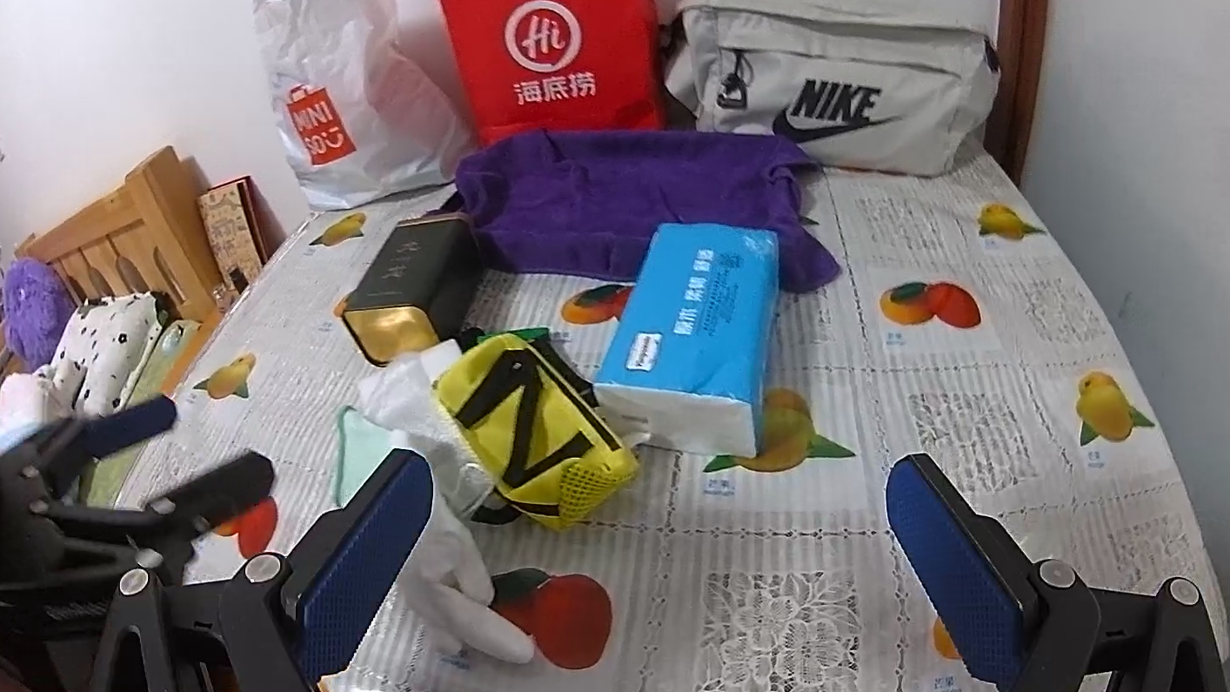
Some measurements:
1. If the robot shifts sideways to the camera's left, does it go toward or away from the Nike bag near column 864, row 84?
Away from.
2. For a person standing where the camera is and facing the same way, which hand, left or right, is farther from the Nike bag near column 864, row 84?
Left.
